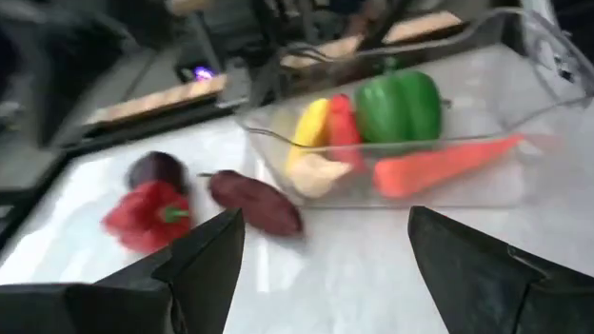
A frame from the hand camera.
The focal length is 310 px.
> I wonder if the point at 504,300 is further away from the camera than the point at 525,108.
Nope
> Is the distance from the camera to the point at 222,78 greater than the distance to the point at 234,186?
Yep
> How much farther from the viewer is the point at 545,178 than the point at 9,89? A rough figure will do. Reply in plain English.
The depth of the point at 545,178 exceeds that of the point at 9,89 by 58 millimetres.
